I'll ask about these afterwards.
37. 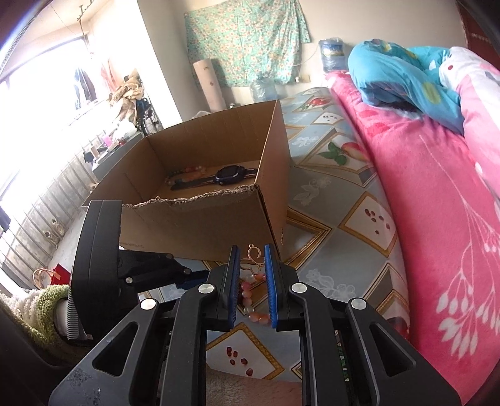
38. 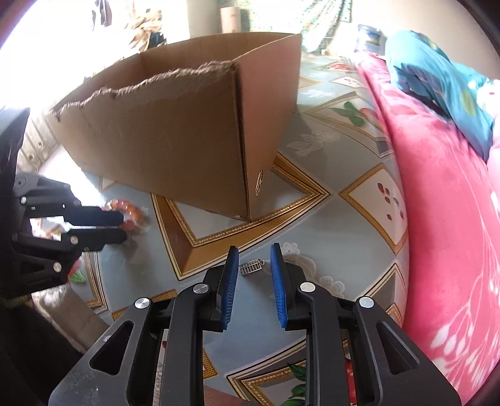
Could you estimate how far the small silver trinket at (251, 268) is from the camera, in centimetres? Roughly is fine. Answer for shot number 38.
around 13 cm
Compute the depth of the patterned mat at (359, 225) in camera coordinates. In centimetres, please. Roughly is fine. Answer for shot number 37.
around 19 cm
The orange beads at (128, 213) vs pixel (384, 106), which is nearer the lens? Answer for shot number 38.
the orange beads at (128, 213)
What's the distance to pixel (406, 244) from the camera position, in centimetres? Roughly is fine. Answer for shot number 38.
around 12 cm
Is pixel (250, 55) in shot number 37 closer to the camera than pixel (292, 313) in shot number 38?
no
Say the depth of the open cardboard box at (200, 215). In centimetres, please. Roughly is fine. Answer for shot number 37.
around 16 cm
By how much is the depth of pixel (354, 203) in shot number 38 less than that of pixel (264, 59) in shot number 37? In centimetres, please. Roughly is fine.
149 cm
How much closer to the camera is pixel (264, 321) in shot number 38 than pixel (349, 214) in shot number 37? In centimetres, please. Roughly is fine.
10 cm
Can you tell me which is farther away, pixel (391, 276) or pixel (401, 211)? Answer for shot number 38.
pixel (401, 211)
